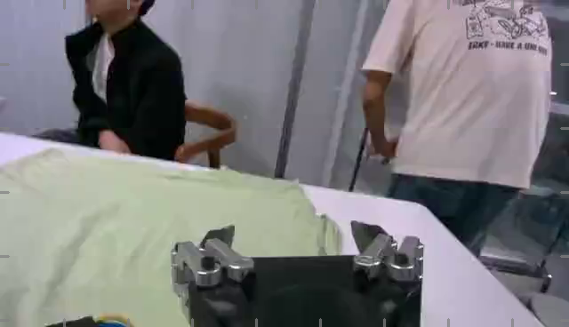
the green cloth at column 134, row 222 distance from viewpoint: 1.4ft
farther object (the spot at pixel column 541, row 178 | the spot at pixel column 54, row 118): the spot at pixel column 54, row 118
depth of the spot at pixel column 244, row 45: 5.8ft
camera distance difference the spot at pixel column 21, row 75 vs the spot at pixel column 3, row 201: 4.7ft
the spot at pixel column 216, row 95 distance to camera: 6.1ft
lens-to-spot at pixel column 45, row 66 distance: 6.0ft
